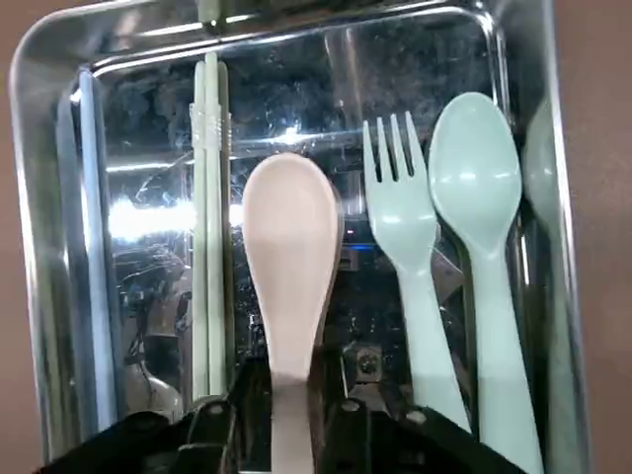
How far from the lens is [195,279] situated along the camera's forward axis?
0.537 feet

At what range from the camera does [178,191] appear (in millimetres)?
166

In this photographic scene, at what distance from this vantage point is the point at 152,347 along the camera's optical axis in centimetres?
16.9

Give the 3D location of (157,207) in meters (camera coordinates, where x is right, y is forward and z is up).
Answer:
(-0.070, 0.168, 0.014)

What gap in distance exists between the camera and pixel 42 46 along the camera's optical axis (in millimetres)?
154

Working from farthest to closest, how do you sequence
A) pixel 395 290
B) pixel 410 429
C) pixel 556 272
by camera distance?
1. pixel 395 290
2. pixel 556 272
3. pixel 410 429

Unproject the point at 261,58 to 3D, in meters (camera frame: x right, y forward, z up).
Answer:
(-0.023, 0.159, 0.075)

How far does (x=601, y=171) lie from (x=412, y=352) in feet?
0.317

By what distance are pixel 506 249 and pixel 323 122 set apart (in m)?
0.086

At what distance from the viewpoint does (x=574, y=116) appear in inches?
5.53

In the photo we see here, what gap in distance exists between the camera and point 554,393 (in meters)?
0.136

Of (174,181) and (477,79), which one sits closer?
(477,79)

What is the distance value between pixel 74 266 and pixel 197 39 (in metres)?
0.113

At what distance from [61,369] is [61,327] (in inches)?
0.71

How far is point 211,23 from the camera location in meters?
0.156

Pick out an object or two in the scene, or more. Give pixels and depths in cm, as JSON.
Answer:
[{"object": "pale pinkish spoon", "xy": [291, 237], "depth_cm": 14.0}, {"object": "box", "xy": [39, 197], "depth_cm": 15.7}, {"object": "pale green fork", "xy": [401, 226], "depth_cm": 14.2}, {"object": "chopsticks", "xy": [207, 218], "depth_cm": 16.1}, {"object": "pale green spoon", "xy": [474, 178], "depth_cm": 13.6}]

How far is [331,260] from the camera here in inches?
5.43

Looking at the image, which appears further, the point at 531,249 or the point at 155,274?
the point at 155,274
